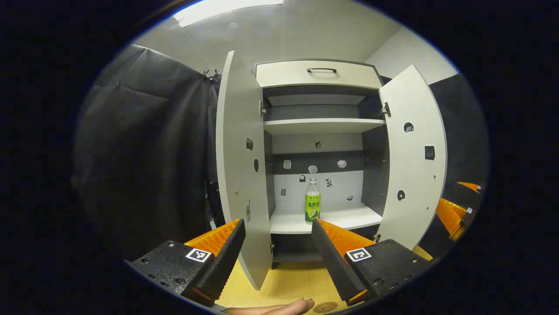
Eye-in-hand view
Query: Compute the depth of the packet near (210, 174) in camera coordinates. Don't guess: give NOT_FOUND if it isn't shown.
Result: NOT_FOUND
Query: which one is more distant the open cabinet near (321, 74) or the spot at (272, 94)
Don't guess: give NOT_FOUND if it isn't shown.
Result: The spot at (272, 94)
